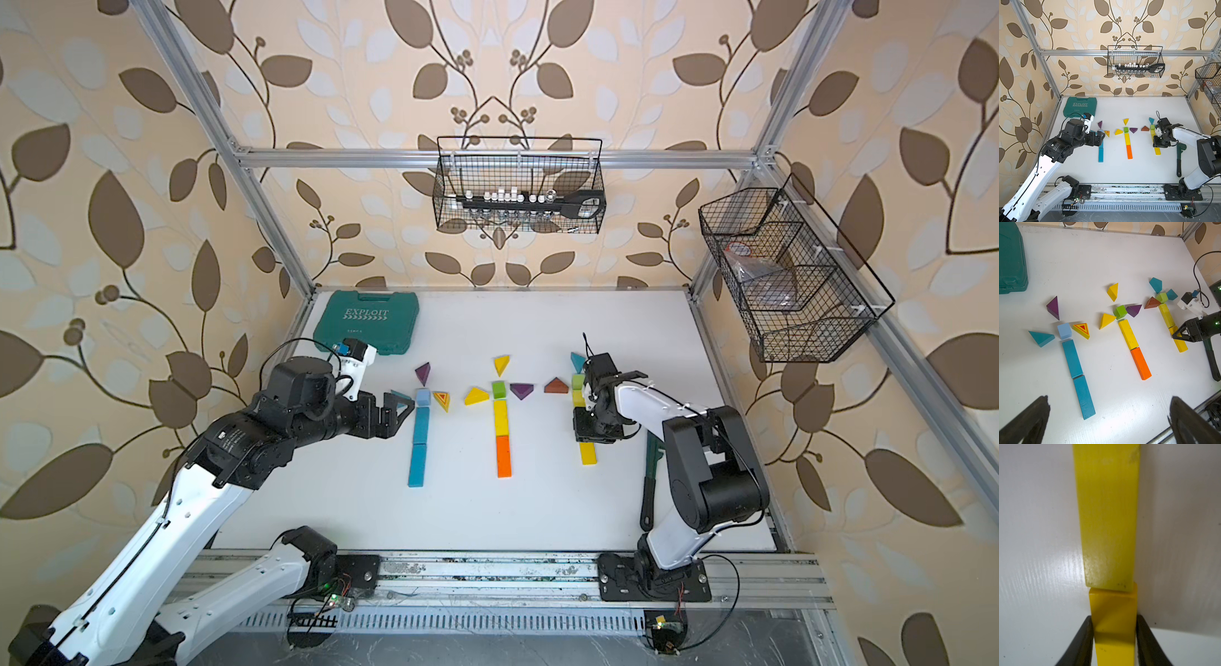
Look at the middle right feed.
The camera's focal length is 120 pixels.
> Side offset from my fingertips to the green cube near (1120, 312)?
Right: 3.6 centimetres
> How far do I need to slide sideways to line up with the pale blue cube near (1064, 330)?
Left: 11.5 centimetres
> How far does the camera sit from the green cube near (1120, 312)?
38.8 centimetres
